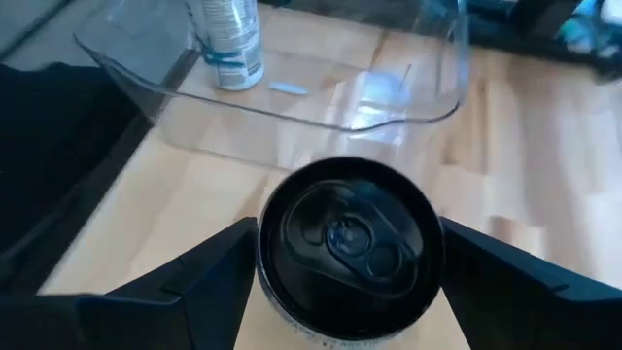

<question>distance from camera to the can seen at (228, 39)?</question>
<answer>about 0.266 m</answer>
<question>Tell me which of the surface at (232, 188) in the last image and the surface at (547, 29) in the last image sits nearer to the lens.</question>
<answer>the surface at (232, 188) in the last image</answer>
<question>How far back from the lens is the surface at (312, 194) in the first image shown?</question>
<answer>about 0.101 m</answer>
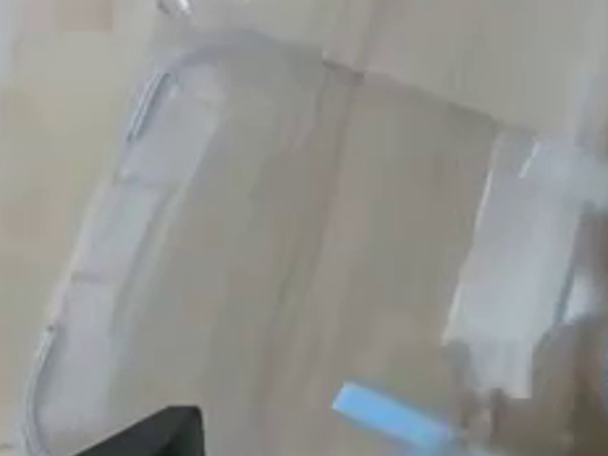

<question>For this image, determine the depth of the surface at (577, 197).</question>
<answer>about 0.247 m</answer>
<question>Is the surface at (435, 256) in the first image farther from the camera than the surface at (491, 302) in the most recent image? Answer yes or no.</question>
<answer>no</answer>
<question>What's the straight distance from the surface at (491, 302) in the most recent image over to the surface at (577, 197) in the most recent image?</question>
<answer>about 0.040 m</answer>
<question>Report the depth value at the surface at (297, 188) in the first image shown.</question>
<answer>about 0.100 m</answer>
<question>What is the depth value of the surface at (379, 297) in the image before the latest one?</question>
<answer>about 0.091 m</answer>
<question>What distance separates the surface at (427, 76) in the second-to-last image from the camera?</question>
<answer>about 0.353 m</answer>
